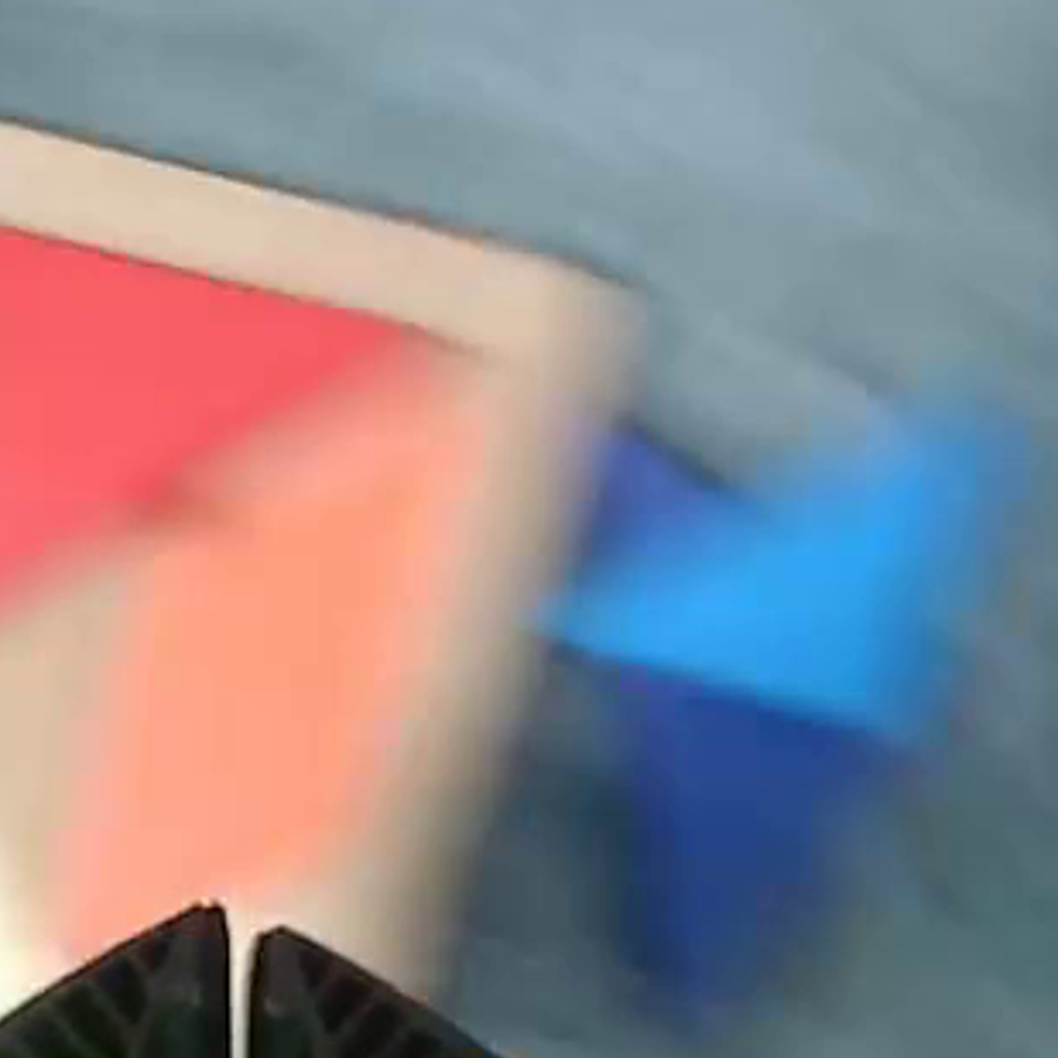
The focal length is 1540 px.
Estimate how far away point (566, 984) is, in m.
0.165
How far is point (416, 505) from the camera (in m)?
0.155
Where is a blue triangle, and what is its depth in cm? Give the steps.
Pixel: (748, 789)
Endpoints: (671, 1003), (757, 707)
Apparent size = sqrt((757 - 671)^2 + (1003 - 707)^2) = 308 px
Real size ≈ 3.3 cm
Distance from the camera = focal length * real size / apparent size = 1540 * 3.3 / 308 = 16.5 cm
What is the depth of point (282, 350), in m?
0.154
